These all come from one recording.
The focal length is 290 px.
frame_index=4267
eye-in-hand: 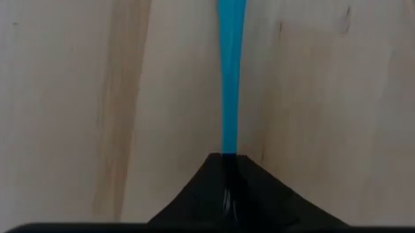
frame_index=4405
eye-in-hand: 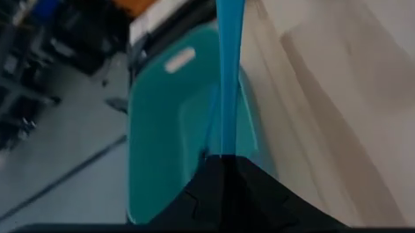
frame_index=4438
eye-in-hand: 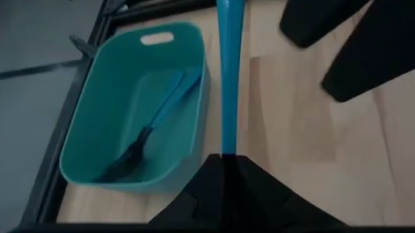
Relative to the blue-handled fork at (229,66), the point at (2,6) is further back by 2.655 m.
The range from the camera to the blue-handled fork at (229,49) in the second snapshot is 0.096 m.
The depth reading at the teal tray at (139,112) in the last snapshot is 0.396 m.
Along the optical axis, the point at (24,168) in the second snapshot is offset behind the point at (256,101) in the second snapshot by 2.744 m.
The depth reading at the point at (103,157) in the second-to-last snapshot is 2.168 m.
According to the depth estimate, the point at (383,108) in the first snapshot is 0.104 m from the camera.
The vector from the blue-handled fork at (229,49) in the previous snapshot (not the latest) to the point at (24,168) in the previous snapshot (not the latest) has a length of 3.647 m.
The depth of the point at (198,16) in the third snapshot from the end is 0.102 m.
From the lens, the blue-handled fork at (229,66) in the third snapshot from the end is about 0.101 m away.
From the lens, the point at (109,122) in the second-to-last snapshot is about 2.311 m away.
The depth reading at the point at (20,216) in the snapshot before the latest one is 2.701 m.
